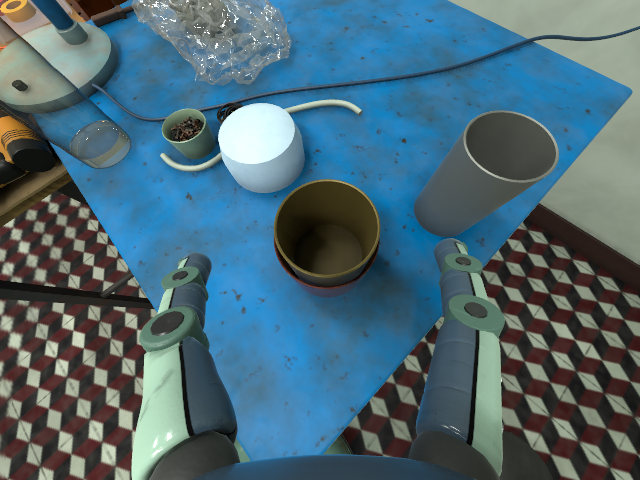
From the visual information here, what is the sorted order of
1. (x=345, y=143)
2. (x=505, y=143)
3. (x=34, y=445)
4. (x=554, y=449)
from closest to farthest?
(x=505, y=143), (x=345, y=143), (x=554, y=449), (x=34, y=445)

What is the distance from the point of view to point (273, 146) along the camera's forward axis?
0.813ft

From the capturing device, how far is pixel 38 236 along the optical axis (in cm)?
114.8

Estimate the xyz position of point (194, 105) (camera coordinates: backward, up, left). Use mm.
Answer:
(-350, 204, 191)

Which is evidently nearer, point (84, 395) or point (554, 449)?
point (554, 449)

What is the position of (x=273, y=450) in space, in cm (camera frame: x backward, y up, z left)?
(-20.5, -18.7, 4.1)

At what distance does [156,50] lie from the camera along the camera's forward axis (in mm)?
397

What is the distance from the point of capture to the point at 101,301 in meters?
0.720

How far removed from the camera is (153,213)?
0.290 meters

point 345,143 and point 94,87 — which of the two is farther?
point 94,87

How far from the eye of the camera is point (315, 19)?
406 mm

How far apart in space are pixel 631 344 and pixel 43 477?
87.66 inches

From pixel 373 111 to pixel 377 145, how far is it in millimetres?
60

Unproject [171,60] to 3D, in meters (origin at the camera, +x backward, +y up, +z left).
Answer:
(-0.387, 0.302, 0.250)

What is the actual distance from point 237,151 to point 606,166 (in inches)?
44.86

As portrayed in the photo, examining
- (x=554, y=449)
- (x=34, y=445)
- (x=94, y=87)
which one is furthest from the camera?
(x=34, y=445)

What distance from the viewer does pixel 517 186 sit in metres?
0.164

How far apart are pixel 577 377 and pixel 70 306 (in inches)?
81.97

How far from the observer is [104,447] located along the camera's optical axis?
2.773 feet

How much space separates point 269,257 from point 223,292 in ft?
0.204

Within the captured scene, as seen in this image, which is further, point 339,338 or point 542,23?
point 542,23

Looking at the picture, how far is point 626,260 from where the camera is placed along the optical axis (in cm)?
88.7
